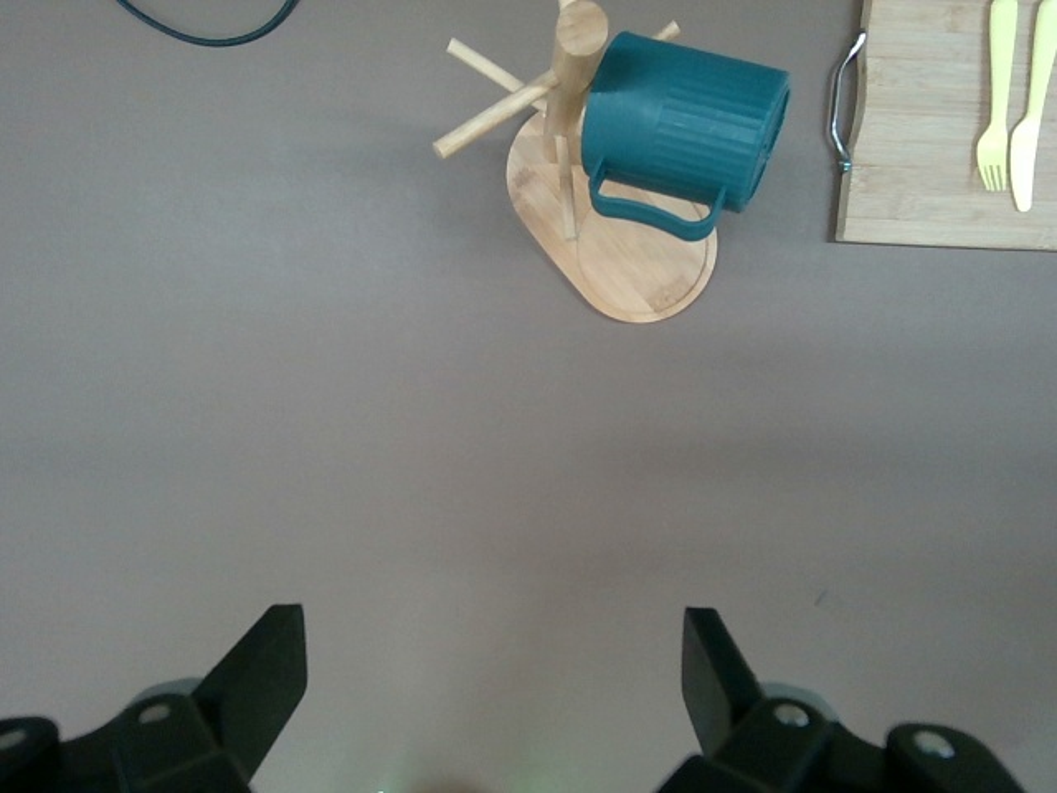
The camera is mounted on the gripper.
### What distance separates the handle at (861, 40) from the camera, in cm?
55.1

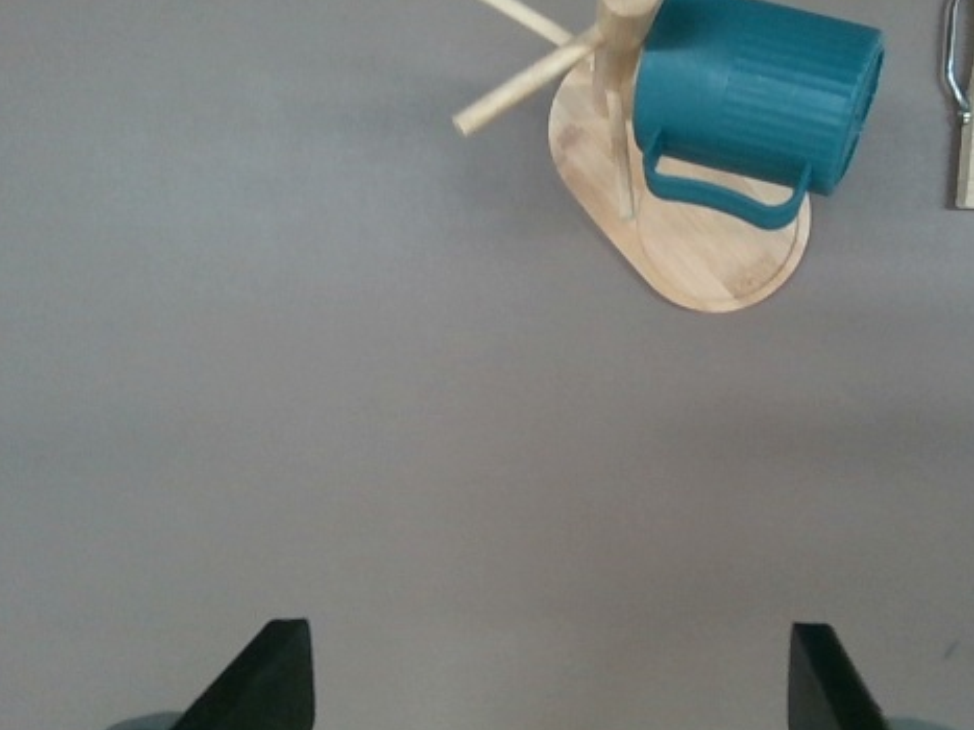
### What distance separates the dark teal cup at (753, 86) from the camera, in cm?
33.9

